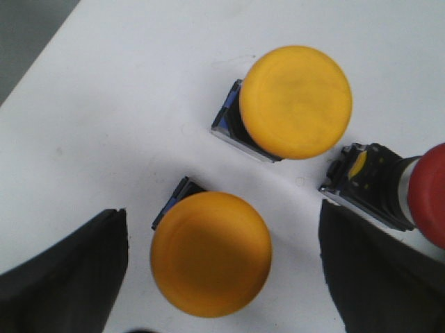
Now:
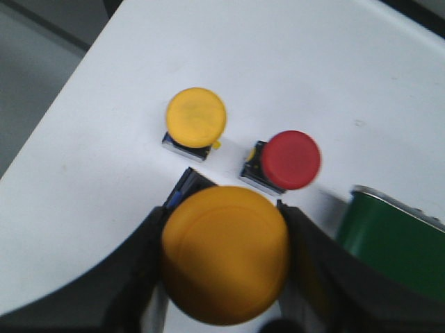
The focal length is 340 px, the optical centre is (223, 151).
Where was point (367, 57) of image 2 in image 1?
out of view
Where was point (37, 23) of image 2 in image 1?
out of view
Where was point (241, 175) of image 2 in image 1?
[328, 189]
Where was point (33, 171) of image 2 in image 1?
[11, 153]
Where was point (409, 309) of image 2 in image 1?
on the gripper
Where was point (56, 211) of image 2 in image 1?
[44, 216]
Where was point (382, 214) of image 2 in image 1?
out of view
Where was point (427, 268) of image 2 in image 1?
out of view
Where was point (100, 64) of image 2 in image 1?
out of view
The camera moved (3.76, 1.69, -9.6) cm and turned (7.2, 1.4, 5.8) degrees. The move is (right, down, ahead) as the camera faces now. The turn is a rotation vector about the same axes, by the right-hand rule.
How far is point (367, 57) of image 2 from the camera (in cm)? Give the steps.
Match in image 1: out of view, so can't triangulate
Depth by eye ≈ 31.5 cm
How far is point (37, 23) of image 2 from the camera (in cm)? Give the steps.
Match in image 1: out of view, so can't triangulate
Depth by eye ≈ 102.3 cm
